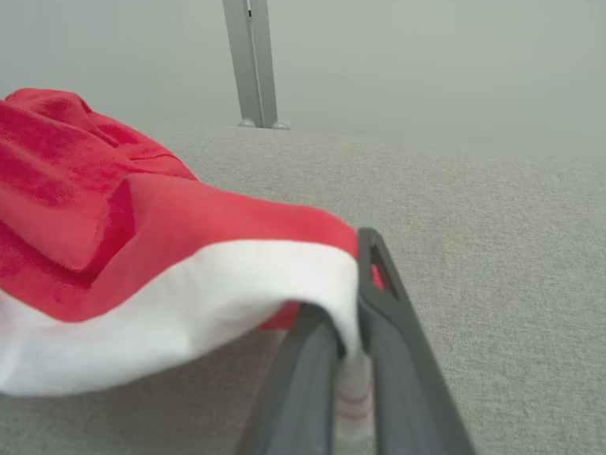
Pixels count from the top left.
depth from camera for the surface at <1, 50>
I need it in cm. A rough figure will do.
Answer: I'd say 80 centimetres.
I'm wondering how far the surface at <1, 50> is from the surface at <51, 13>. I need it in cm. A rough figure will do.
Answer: Around 17 centimetres.
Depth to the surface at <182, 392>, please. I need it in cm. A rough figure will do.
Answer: That's 19 centimetres.
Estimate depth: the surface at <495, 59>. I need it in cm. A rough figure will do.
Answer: Close to 59 centimetres.
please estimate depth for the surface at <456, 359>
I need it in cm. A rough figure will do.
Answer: It's about 20 centimetres away.
